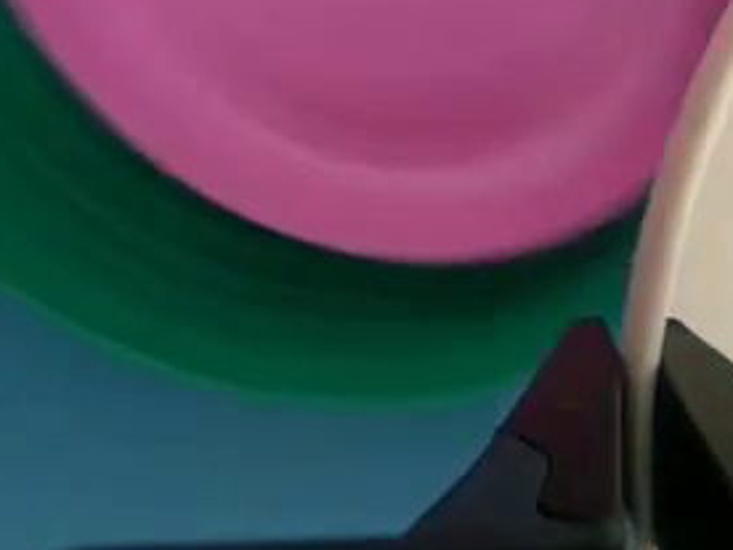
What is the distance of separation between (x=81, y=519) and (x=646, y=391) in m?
0.183

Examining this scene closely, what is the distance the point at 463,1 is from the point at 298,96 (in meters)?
0.054

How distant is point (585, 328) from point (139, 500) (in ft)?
0.543

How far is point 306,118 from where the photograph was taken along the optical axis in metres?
0.221

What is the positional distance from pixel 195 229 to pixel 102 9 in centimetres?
5.4

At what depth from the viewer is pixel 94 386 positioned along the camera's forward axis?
231 millimetres

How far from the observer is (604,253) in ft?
0.799

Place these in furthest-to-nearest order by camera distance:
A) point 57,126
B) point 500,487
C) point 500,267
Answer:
point 500,267, point 57,126, point 500,487

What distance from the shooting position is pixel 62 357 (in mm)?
229

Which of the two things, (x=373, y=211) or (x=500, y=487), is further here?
(x=373, y=211)

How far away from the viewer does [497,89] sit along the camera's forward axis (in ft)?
0.775

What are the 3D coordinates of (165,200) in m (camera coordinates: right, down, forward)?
(-0.046, -0.018, 0.214)

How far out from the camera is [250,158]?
0.215 metres

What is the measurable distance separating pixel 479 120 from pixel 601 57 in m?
0.041

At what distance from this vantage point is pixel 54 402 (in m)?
0.229

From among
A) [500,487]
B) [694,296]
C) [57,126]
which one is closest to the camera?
[500,487]

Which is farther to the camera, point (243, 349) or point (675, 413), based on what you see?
point (243, 349)

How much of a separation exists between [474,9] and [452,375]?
101 mm

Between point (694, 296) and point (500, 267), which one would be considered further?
point (500, 267)

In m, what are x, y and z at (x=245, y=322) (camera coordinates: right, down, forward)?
(-0.028, 0.011, 0.217)

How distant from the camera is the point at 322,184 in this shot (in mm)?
220

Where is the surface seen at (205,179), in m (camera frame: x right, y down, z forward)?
(-0.036, -0.022, 0.210)

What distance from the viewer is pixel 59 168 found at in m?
0.209
